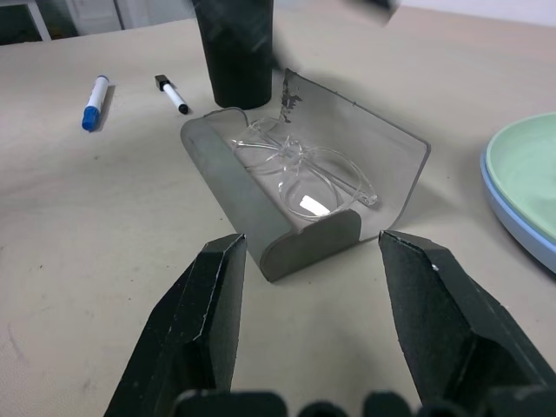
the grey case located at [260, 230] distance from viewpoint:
17 centimetres
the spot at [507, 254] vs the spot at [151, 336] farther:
the spot at [507, 254]
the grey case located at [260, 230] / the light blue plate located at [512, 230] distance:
12 centimetres
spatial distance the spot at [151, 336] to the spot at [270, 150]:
21 centimetres
